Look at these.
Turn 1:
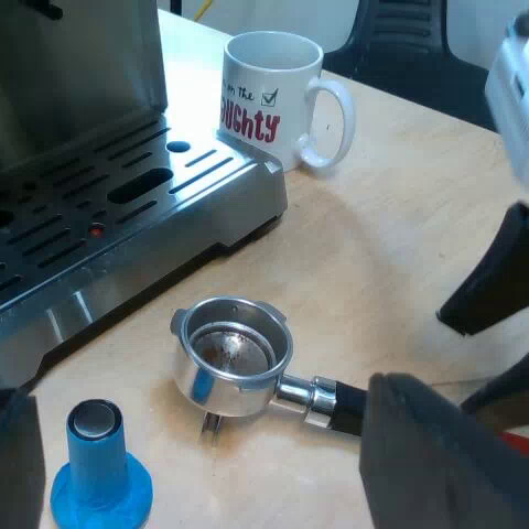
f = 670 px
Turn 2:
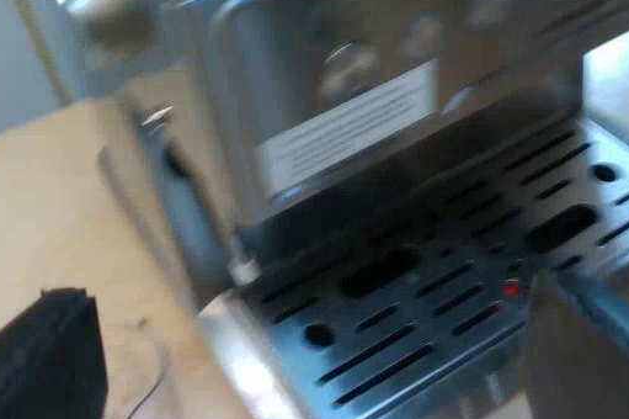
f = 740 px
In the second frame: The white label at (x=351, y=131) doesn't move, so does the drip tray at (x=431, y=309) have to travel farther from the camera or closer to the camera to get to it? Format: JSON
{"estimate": "closer"}
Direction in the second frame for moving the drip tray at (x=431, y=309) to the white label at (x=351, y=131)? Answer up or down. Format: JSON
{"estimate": "up"}
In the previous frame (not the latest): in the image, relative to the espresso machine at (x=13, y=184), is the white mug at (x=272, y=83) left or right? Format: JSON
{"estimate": "right"}
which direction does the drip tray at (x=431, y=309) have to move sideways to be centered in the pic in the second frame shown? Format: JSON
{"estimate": "left"}
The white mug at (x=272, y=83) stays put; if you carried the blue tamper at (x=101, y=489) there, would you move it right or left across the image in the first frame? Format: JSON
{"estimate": "right"}
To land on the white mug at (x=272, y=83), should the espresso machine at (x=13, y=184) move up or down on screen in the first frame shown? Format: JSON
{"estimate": "up"}
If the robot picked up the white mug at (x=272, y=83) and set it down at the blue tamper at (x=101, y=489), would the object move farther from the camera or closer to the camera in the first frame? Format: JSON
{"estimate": "closer"}
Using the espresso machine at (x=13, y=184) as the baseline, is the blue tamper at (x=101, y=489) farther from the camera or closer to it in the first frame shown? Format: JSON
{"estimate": "closer"}
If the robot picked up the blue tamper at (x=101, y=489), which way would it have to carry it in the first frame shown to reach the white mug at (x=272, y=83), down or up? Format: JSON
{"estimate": "up"}
